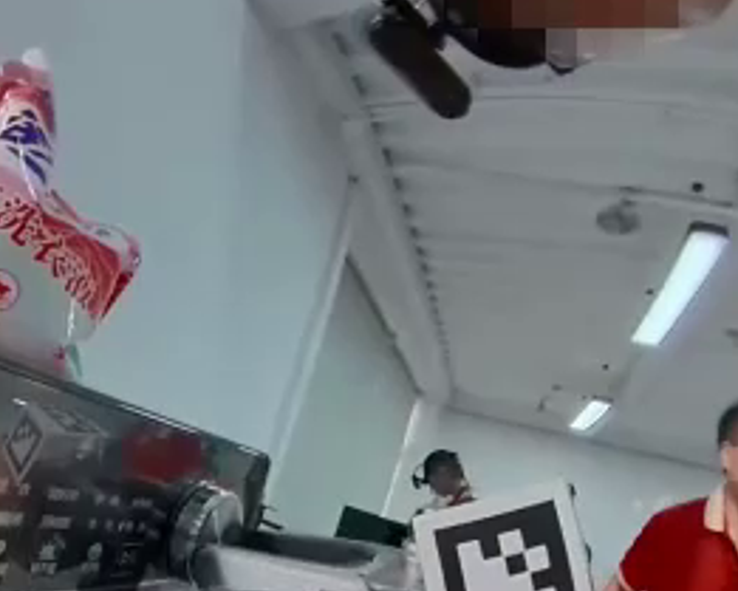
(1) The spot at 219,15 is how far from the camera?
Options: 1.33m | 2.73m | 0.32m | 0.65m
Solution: 1.33m
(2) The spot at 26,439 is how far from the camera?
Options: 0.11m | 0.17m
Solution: 0.11m
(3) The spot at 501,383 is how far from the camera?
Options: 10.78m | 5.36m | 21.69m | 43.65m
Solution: 5.36m
